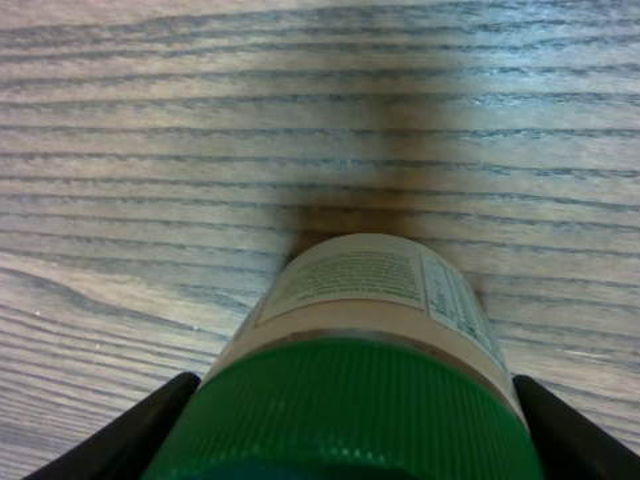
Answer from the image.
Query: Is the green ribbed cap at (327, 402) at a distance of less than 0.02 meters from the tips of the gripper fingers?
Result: no
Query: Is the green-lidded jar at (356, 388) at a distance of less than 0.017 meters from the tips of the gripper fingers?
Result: no
